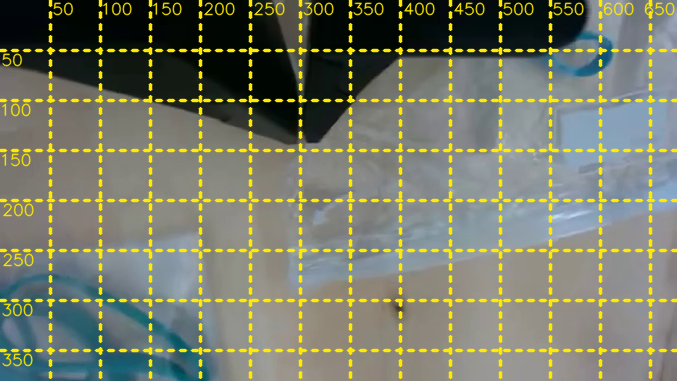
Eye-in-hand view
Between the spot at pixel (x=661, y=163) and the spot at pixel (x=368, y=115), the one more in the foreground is the spot at pixel (x=368, y=115).
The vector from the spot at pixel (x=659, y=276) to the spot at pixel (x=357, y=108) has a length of 15 cm.
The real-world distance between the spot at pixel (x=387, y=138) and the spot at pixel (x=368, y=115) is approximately 1 cm.
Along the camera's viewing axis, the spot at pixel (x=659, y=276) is 15 cm out.
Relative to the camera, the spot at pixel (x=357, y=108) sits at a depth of 11 cm.
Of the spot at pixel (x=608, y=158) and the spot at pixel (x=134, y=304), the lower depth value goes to the spot at pixel (x=134, y=304).
